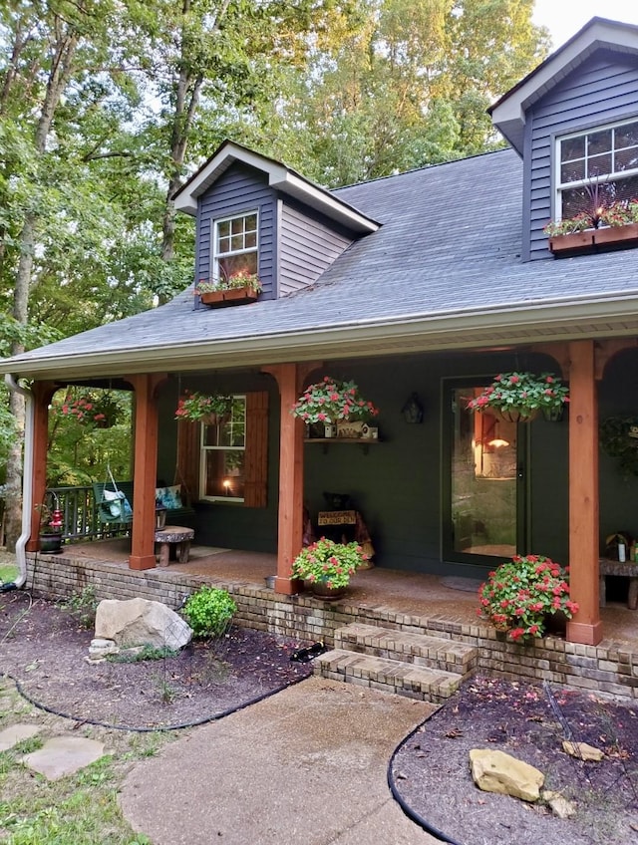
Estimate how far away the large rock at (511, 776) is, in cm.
274.8
